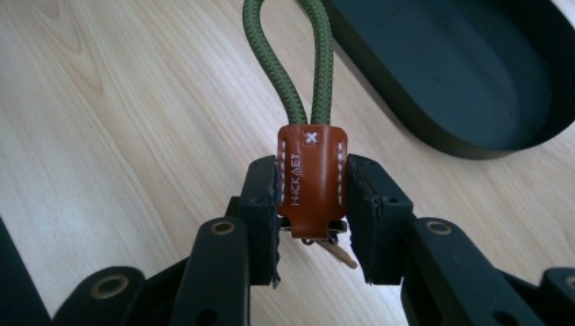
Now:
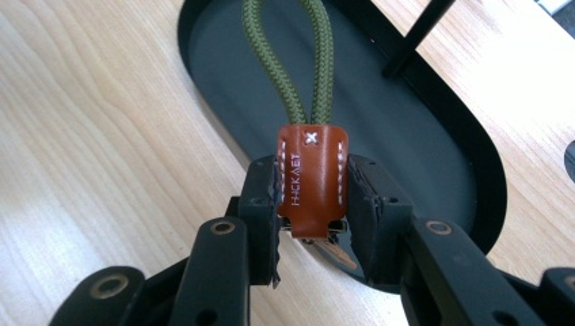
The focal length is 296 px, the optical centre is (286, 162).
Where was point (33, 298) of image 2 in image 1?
[144, 144]
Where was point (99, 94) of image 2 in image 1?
out of view
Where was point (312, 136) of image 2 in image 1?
moved
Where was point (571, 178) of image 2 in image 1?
out of view
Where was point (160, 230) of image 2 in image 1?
[259, 96]
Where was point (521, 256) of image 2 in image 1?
out of view
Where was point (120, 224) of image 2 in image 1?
[222, 89]
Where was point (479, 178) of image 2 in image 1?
[554, 73]
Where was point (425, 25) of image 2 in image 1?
out of view
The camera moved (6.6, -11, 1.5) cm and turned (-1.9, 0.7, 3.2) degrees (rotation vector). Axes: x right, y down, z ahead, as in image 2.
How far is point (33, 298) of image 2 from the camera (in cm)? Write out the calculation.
Match in image 1: (144, 144)
Lens distortion: small
Without the rotation = (144, 144) rotated by (1.9, -0.7, -3.2) degrees = (138, 142)
Parallax in y = 142 - 298 = -156 px
Pixels from centre = 142 - 162 = -20 px
Depth = (focal length * move down - pixels from centre * move ahead) / parallax = (296 * (-11) - (-20) * 1.5) / (-156) = (-3256 - (-30)) / (-156) = -3226 / (-156) = 20.7 cm
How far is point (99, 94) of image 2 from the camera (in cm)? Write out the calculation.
Match in image 1: out of view, so can't triangulate
Depth by eye: about 23.8 cm
